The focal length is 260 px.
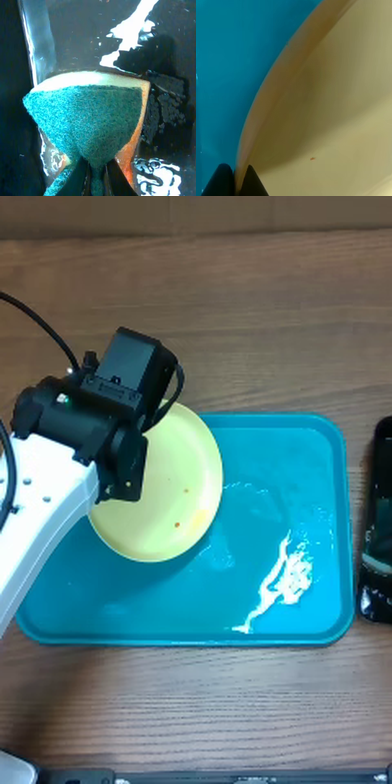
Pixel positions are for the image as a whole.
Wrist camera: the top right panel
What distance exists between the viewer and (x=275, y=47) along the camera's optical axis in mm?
236

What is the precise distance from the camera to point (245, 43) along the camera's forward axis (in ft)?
0.780

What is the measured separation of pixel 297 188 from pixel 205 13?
18.9 cm

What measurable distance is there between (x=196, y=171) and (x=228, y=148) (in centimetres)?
4.6

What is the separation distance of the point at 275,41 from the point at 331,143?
0.479 feet

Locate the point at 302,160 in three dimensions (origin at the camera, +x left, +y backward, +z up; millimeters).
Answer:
(-3, -106, -24)

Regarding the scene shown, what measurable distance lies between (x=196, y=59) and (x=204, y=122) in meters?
0.065

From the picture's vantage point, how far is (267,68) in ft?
0.790

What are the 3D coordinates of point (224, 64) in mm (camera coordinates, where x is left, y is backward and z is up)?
(66, -243, 32)

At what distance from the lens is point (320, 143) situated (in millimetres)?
107

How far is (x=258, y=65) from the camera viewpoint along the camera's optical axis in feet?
0.791

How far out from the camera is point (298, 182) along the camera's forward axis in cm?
11.1

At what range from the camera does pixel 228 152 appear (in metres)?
0.261

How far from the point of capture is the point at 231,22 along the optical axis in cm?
23.5

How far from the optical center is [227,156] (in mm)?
262

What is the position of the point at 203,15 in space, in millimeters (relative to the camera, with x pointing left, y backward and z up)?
(85, -236, 78)
